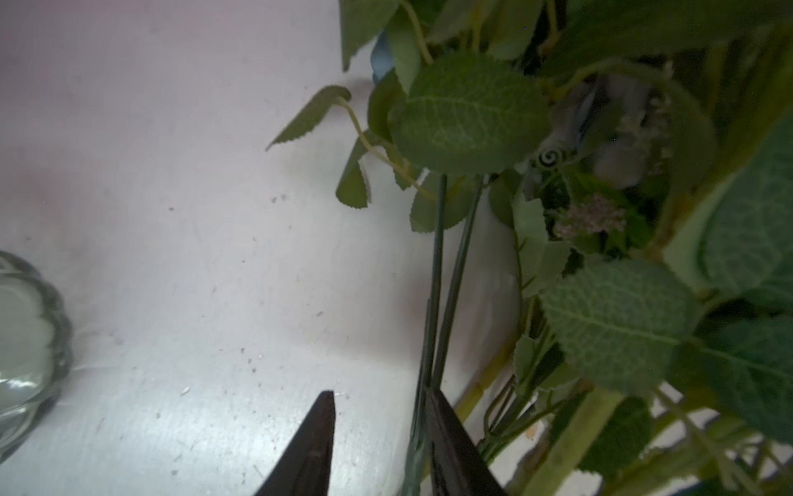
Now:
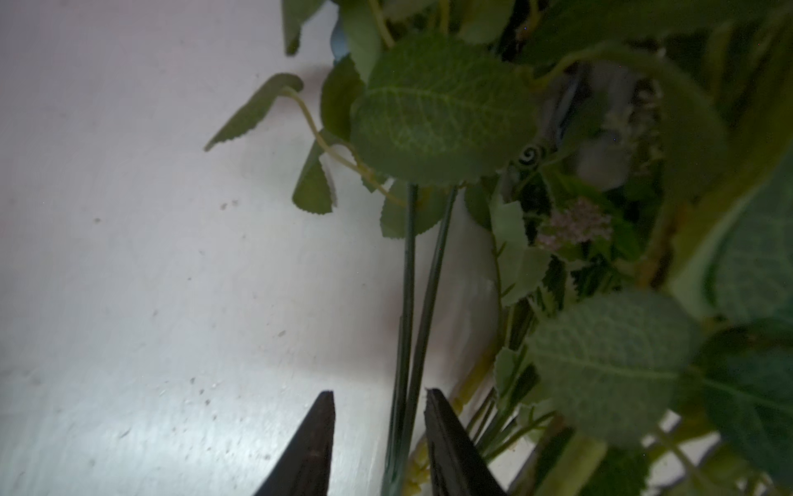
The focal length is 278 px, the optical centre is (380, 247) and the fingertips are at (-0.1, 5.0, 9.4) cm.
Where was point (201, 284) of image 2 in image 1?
[252, 267]
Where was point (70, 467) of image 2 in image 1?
[140, 417]
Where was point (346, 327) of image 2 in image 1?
[376, 312]
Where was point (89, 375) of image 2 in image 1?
[159, 339]
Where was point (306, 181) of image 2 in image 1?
[347, 178]
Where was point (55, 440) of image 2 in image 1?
[130, 393]
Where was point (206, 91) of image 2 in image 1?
[266, 101]
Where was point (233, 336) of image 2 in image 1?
[278, 314]
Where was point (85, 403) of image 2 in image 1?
[155, 363]
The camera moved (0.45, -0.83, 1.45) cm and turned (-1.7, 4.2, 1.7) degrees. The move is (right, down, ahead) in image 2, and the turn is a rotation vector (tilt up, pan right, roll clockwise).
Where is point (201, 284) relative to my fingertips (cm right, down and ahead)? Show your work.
In image 1: (252, 267)
Lens distortion: small
With the camera's turn undone = (252, 267) rotated by (1.7, -4.2, -1.7) degrees = (227, 264)
Parallax in x = 227 − 201 = 26 px
Pixels from centre = 227 − 380 = -153 px
Depth = (focal length × move right − pixels from centre × move ahead) ÷ parallax = (278 × 0.45 − (-153) × 1.45) ÷ 26 = (125.1 − (-221.85)) ÷ 26 = 346.95 ÷ 26 = 13.3 cm
Right of the camera = (x − centre x) × depth ÷ focal length = (201 − 380) × 13.3 ÷ 278 = -8.6 cm
Down from the camera = (y − centre y) × depth ÷ focal length = (284 − 247) × 13.3 ÷ 278 = 1.8 cm
Offset = (right, down, depth) − fingertips = (-8.6, 1.8, 13.3) − (-0.1, 5.0, 9.4) = (-8.5, -3.2, 3.9) cm
Is that point where the fingertips would close? no
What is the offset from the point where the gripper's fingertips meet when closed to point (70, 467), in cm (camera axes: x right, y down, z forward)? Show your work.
In image 1: (140, 417)
Lens distortion: small
With the camera's turn undone = (140, 417) rotated by (1.7, -4.2, -1.7) degrees = (113, 425)
Parallax in x = 113 − 70 = 43 px
Pixels from centre = 113 − 380 = -267 px
Depth = (focal length × move right − pixels from centre × move ahead) ÷ parallax = (278 × 0.45 − (-267) × 1.45) ÷ 43 = (125.1 − (-387.15)) ÷ 43 = 512.25 ÷ 43 = 11.9 cm
Right of the camera ≈ -13.4 cm
Down from the camera ≈ 8.9 cm
Offset = (right, down, depth) − fingertips = (-13.4, 8.9, 11.9) − (-0.1, 5.0, 9.4) = (-13.3, 3.9, 2.5) cm
Is that point where the fingertips would close? no
